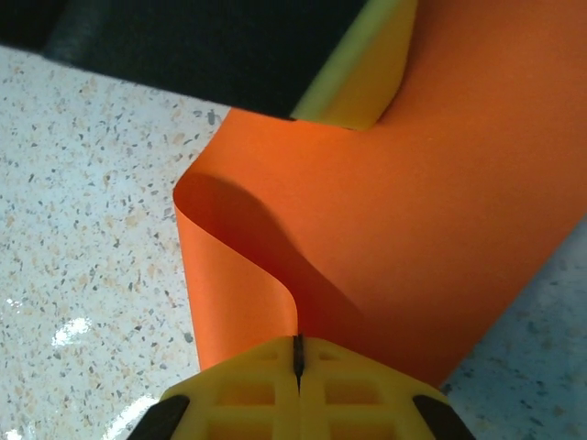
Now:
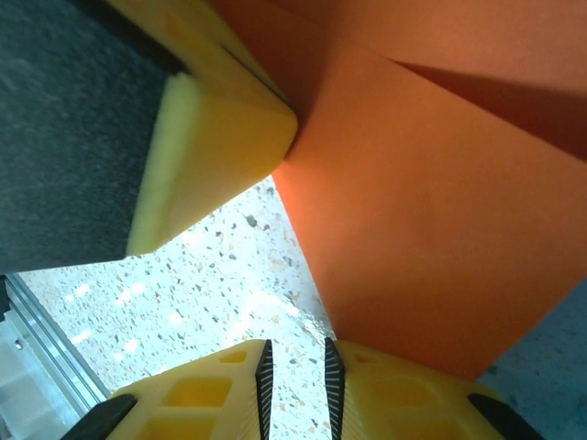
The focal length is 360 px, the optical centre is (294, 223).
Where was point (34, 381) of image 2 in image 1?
out of view
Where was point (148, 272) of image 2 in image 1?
[63, 374]
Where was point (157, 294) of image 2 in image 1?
[66, 398]
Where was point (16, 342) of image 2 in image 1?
out of view
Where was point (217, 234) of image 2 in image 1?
[153, 344]
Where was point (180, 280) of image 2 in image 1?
[100, 385]
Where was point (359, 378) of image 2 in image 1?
on the gripper
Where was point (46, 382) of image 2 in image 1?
out of view
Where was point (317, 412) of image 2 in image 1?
out of view
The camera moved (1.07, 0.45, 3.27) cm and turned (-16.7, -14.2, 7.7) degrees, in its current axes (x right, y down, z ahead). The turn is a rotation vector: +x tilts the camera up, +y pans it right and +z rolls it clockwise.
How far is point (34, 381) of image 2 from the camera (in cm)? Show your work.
In image 1: out of view, so can't triangulate
Depth ~ 35.6 cm
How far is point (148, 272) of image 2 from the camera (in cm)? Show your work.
In image 1: (63, 374)
Lens distortion: small
Without the rotation = (63, 374) rotated by (16.7, 14.2, -7.7) degrees = (197, 270)
Shift in x = 197 - 148 = 49 px
Pixels from centre = 197 - 294 = -97 px
Depth = (focal length * move right - pixels from centre * move ahead) / shift = (360 * 1.07 - (-97) * 3.27) / 49 = (385.2 - (-317.19)) / 49 = 702.39 / 49 = 14.3 cm
